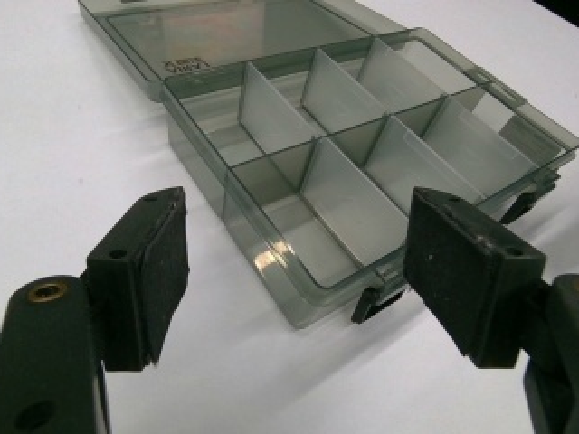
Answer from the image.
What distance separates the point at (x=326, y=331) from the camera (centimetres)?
That's 17.1cm.
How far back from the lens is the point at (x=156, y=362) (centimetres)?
Depth: 8.0cm.
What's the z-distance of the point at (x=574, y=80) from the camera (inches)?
Approximately 14.8in.
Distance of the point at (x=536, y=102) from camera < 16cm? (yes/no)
No.
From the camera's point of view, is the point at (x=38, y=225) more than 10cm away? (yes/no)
Yes.
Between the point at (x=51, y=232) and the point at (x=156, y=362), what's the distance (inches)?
4.8in or so.
